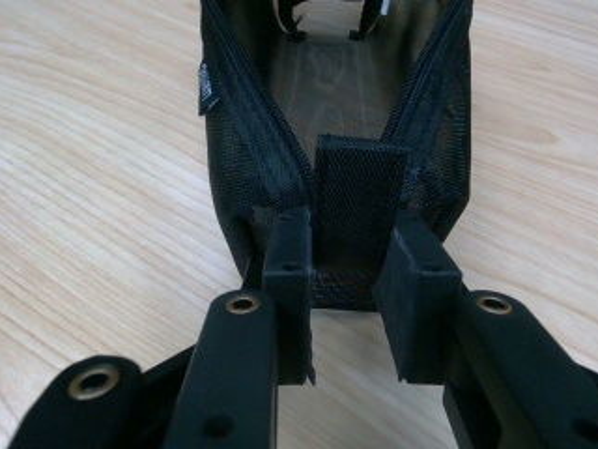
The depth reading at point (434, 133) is 10.1 cm.
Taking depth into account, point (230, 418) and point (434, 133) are 8.1 cm apart.
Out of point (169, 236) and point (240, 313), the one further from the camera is point (169, 236).
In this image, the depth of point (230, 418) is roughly 4.9 cm.
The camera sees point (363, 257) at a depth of 9.2 cm.
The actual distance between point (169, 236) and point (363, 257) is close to 10.5 cm.
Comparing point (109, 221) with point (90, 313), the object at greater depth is point (109, 221).
